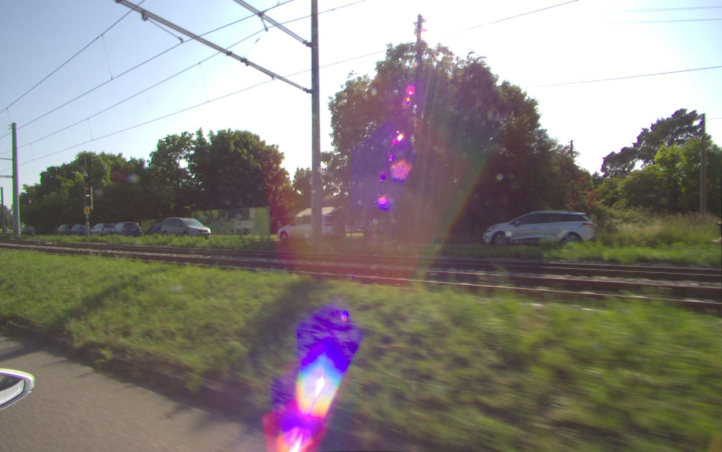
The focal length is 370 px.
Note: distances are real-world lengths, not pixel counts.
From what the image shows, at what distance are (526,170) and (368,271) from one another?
12.1m

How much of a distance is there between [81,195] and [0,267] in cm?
4681

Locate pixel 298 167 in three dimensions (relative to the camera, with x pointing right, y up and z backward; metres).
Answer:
(-10.76, 10.65, -62.78)

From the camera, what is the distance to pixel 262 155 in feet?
187

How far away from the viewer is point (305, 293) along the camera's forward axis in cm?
489

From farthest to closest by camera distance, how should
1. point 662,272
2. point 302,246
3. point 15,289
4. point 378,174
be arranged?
point 378,174 → point 302,246 → point 662,272 → point 15,289

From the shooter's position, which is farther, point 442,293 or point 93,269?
point 93,269

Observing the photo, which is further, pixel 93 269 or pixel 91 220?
pixel 91 220

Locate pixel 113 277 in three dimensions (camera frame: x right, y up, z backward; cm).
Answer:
(-440, -76, -656)

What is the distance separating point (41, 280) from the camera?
23.4 feet

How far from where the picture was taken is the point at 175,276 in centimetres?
616

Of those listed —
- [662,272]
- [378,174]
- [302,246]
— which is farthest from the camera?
[378,174]

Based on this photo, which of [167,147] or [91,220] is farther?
[167,147]

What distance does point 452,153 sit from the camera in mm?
18781

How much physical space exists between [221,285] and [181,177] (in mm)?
54072

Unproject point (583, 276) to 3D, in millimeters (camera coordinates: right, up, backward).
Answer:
(4390, -821, -7287)

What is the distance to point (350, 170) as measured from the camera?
25770 millimetres

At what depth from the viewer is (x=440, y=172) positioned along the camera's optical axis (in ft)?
63.6

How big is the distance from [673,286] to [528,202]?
47.5ft

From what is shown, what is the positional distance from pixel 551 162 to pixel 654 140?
6268 cm

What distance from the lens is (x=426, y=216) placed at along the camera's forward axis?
20.0 meters

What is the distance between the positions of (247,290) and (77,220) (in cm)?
5828

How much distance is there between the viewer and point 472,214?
768 inches
